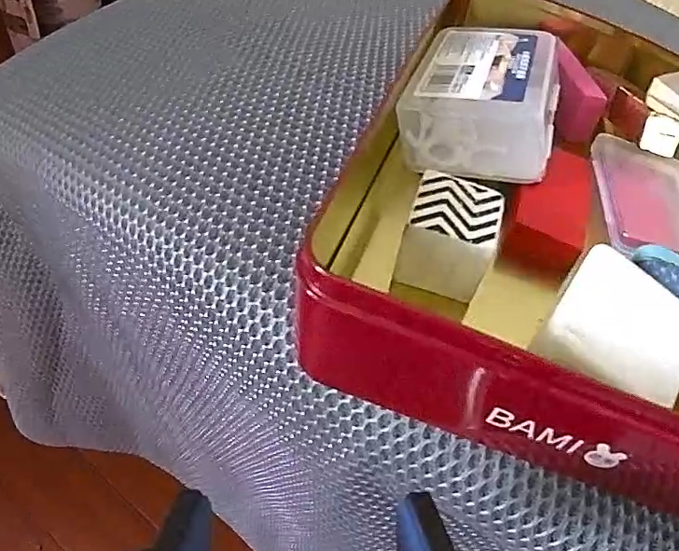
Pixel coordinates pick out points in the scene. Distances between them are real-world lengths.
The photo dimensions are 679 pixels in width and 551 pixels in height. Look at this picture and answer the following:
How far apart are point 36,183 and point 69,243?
37 millimetres

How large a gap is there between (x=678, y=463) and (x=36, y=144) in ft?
1.009

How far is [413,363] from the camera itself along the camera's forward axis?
0.148m

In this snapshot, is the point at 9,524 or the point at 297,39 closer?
the point at 297,39

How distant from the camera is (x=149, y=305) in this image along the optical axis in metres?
0.248

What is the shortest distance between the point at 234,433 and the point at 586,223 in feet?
0.584

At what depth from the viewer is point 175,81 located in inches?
11.56

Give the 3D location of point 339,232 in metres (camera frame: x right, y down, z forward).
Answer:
(0.000, -0.013, 0.178)

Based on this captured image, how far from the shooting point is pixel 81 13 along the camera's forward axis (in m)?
0.614

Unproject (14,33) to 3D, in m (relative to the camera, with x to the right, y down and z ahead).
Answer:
(-0.407, -0.328, 0.615)

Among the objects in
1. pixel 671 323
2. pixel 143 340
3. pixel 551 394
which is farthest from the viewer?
pixel 143 340

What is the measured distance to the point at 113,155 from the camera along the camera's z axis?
25.5 centimetres

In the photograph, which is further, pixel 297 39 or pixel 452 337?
pixel 297 39

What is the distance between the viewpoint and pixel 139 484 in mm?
692

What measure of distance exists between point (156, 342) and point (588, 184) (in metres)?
0.207

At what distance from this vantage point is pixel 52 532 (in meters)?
0.640

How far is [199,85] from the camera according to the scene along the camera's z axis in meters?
0.292
